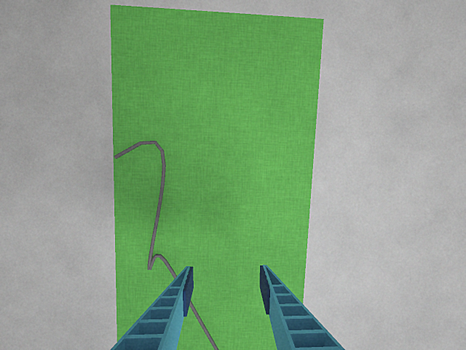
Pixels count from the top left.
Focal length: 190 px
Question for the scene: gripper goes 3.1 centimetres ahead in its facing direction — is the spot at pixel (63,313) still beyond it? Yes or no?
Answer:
yes
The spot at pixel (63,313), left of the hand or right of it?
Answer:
left
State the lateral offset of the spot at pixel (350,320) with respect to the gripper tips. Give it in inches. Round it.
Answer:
right by 6 inches
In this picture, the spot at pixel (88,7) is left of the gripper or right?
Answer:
left
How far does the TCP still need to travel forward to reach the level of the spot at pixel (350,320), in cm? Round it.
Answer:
6 centimetres
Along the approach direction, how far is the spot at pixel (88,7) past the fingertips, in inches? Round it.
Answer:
3 inches
